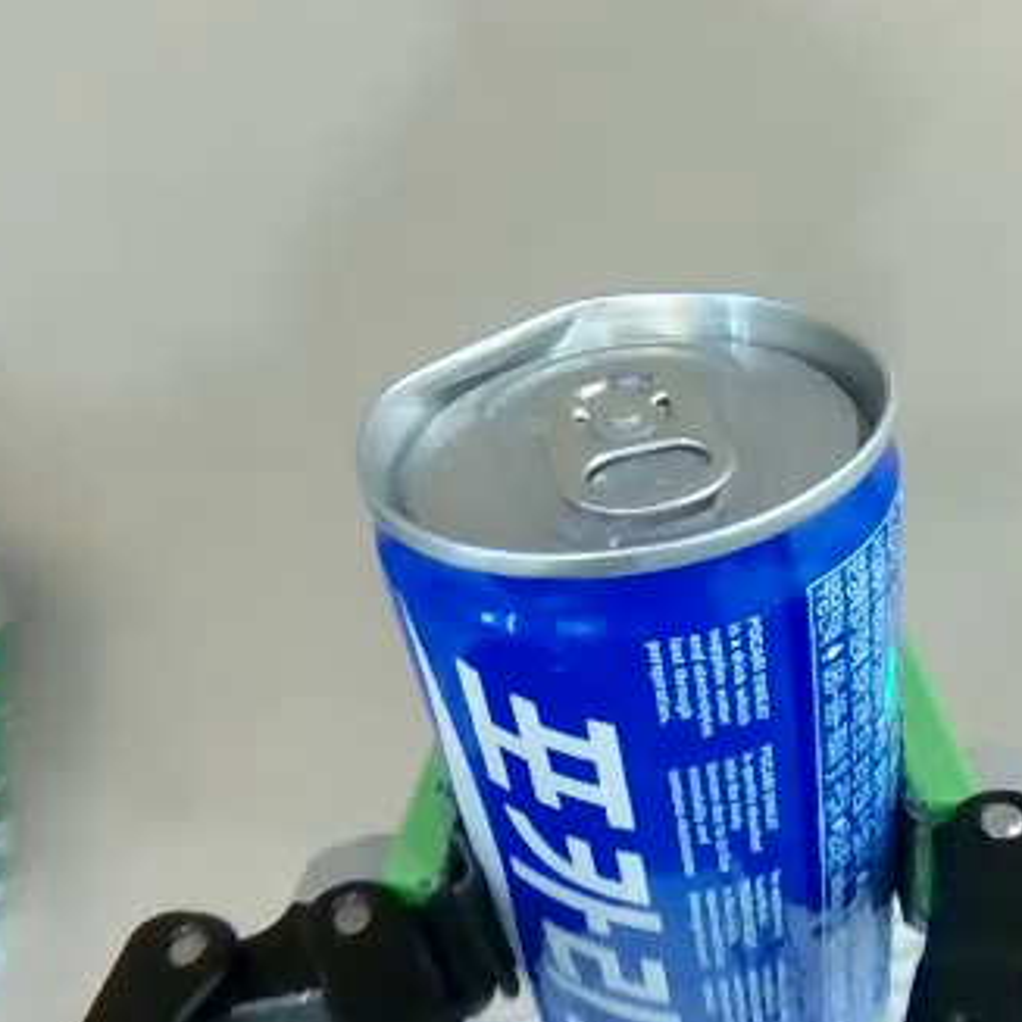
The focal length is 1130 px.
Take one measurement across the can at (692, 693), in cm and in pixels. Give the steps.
True size ≈ 4.4 cm
Edge pixels: (441, 748), (896, 649)
Apparent size = sqrt((896 - 441)^2 + (748 - 649)^2) = 466 px
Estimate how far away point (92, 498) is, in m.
0.252
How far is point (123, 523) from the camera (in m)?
0.256
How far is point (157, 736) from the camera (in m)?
0.281
